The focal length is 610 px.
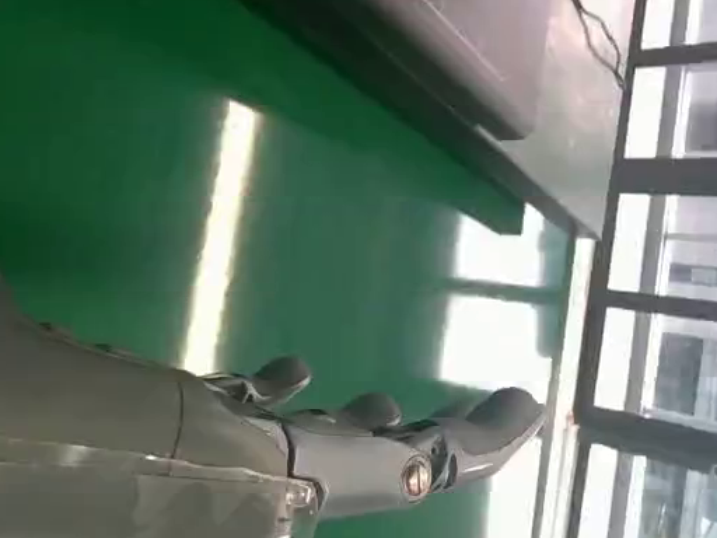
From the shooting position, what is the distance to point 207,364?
0.351m

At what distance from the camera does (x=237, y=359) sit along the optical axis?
0.369 m

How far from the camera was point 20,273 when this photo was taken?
0.867 ft

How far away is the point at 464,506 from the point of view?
63.8cm

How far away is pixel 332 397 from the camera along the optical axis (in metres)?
0.446

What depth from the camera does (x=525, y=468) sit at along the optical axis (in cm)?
76.7

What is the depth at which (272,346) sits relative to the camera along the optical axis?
391 mm

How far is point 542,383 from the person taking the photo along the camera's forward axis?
790 mm
